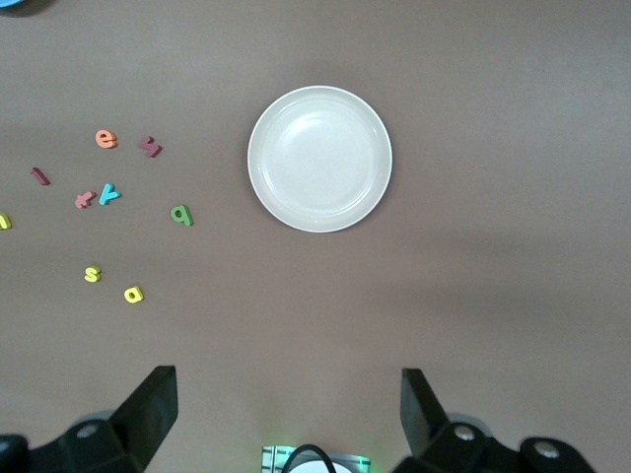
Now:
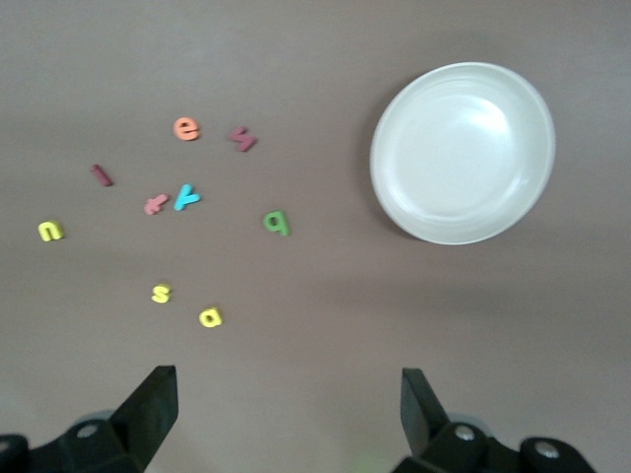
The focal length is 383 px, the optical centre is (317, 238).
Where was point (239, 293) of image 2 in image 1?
[155, 274]
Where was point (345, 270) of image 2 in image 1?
[240, 255]
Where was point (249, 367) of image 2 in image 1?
[168, 337]
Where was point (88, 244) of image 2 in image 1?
[31, 233]
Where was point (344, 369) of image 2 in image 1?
[246, 339]
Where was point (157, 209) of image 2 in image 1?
[85, 204]
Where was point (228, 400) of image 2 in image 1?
[152, 366]
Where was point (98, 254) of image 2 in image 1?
[39, 241]
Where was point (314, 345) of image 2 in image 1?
[219, 318]
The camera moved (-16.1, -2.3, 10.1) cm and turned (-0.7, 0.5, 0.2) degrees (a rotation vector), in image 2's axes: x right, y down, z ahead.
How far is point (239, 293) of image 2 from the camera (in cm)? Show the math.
Same point in image 1: (155, 274)
Lens distortion: small
Corrected for the turn = (155, 274) rotated by (0.7, -0.5, -0.2) degrees = (151, 270)
Disparity in x = 151 - 239 = -88 px
Pixels from centre = 151 - 317 = -166 px
Depth = (focal length * move right - pixels from centre * move ahead) / disparity = (383 * (-16.1) - (-166) * 10.1) / (-88) = (-6166.3 - (-1676.6)) / (-88) = -4489.7 / (-88) = 51.0 cm
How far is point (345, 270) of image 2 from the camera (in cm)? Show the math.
Same point in image 1: (240, 255)
Lens distortion: small
Corrected for the turn = (240, 255) rotated by (0.7, -0.5, -0.2) degrees = (237, 251)
Disparity in x = 237 - 345 = -108 px
Pixels from centre = 237 - 317 = -80 px
Depth = (focal length * move right - pixels from centre * move ahead) / disparity = (383 * (-16.1) - (-80) * 10.1) / (-108) = (-6166.3 - (-808)) / (-108) = -5358.3 / (-108) = 49.6 cm
